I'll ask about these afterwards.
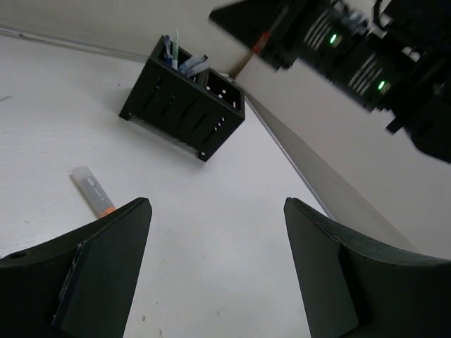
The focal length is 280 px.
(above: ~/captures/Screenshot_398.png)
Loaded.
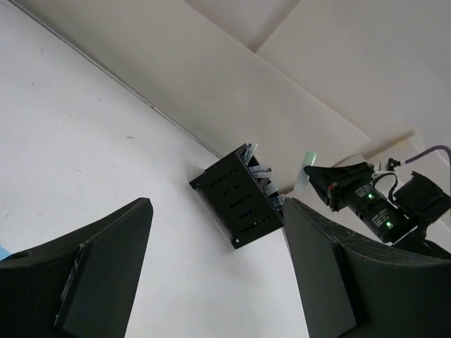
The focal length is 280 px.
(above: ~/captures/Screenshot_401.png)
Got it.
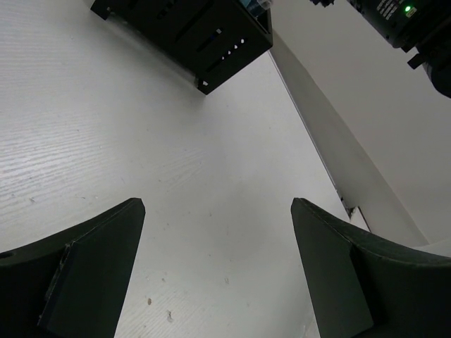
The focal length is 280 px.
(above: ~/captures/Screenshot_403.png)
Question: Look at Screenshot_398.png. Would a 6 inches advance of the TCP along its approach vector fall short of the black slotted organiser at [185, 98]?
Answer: yes

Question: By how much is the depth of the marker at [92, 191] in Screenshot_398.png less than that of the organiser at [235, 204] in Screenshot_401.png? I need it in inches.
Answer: 8.7 inches

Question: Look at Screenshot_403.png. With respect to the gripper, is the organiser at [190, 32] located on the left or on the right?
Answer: left

